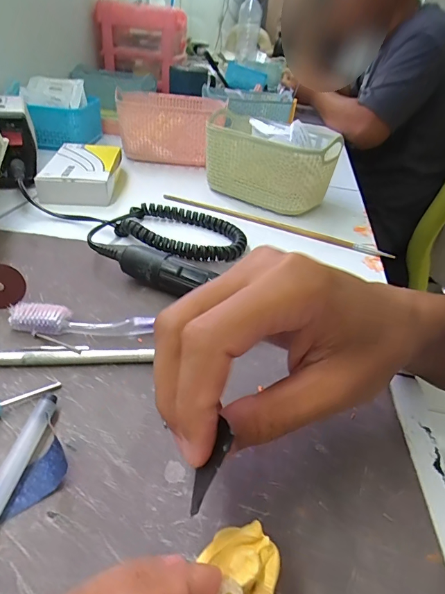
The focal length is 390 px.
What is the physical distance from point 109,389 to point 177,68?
0.760m

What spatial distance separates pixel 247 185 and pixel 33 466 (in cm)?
38.4

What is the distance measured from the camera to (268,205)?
47.9cm

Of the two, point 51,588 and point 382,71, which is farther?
point 382,71

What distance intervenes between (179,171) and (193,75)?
31.5 cm

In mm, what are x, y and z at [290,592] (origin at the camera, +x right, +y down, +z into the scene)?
(27, 117, 153)

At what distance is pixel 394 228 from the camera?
105.3cm

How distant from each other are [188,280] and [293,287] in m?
0.169

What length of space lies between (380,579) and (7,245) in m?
0.361

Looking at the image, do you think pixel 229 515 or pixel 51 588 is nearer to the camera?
pixel 51 588

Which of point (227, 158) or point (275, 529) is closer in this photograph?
point (275, 529)

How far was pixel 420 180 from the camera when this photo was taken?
1.026 m

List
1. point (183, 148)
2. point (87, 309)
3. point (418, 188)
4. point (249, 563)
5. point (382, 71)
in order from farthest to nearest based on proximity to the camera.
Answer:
1. point (418, 188)
2. point (382, 71)
3. point (183, 148)
4. point (87, 309)
5. point (249, 563)

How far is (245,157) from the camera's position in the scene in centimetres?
45.8

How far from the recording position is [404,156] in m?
0.981

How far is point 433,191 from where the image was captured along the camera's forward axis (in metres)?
1.056

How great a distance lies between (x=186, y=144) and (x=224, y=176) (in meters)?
0.132

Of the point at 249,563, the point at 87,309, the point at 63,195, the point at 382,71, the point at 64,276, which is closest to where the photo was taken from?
the point at 249,563

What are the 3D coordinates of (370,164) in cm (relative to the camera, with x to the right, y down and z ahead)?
(38.5, -34.4, 100.4)

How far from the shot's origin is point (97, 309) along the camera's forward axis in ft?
0.947

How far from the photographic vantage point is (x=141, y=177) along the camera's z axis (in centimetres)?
55.4

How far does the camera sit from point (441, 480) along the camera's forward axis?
0.666 feet

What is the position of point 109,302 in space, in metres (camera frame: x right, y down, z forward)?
(-0.087, 0.004, 0.299)
